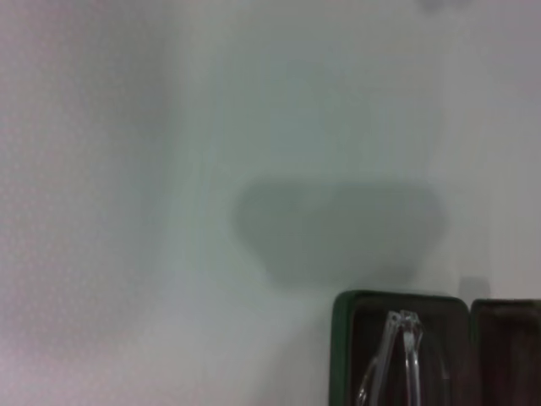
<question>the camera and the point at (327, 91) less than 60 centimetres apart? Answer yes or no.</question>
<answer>Yes.</answer>
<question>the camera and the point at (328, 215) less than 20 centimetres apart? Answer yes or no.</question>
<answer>No.</answer>
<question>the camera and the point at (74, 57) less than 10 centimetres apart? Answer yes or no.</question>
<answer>No.</answer>
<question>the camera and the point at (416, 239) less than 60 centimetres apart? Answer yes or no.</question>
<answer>Yes.</answer>
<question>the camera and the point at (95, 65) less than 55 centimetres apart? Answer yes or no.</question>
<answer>Yes.</answer>
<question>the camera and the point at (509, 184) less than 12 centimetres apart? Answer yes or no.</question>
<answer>No.</answer>
